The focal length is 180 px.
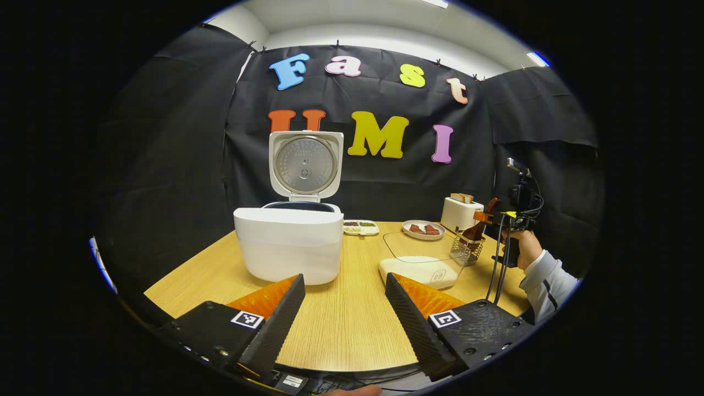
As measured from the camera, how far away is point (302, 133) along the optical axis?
45.7 cm

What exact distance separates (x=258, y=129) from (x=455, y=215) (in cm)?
108.5

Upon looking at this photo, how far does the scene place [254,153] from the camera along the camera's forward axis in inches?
31.63

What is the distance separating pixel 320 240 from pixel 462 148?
1.05 m

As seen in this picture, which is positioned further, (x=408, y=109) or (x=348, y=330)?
(x=408, y=109)

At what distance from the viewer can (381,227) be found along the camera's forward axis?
0.75 metres

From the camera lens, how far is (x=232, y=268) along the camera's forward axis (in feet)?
1.07

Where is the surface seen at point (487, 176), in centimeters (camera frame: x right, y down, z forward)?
(87.4, -17.3, 86.0)

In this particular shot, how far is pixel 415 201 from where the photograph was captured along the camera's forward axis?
0.96 m

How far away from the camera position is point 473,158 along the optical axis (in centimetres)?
86.7

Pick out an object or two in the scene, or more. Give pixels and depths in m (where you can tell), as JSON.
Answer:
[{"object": "wire chopstick holder", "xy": [467, 250]}, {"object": "white rice cooker", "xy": [289, 247], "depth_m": 0.287}]

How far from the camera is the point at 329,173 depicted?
0.53 m

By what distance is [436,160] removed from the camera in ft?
2.96

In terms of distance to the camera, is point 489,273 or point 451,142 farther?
point 451,142

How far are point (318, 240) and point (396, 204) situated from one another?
2.451ft

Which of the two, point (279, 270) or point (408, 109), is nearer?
point (279, 270)

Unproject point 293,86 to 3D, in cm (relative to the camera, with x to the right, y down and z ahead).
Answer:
(-32.0, -72.7, 75.0)

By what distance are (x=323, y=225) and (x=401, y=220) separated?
78.2 centimetres
